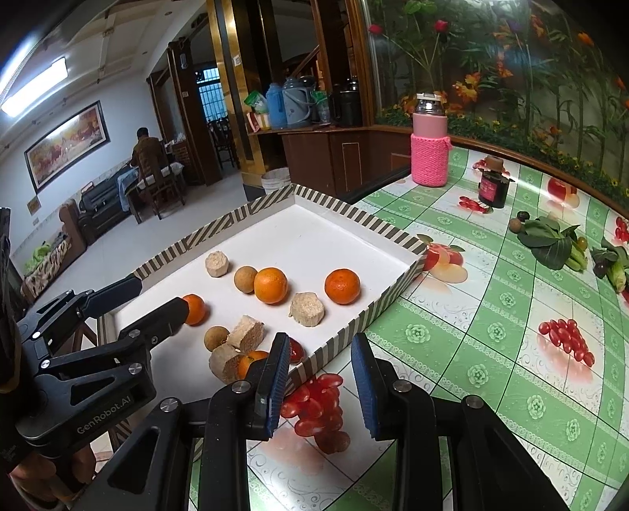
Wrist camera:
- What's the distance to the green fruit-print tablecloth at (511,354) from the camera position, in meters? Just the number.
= 0.159
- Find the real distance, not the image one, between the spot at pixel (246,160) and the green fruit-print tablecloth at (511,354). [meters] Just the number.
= 2.351
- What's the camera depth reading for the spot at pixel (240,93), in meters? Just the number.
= 1.501
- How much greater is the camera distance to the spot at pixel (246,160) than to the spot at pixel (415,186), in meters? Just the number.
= 1.582
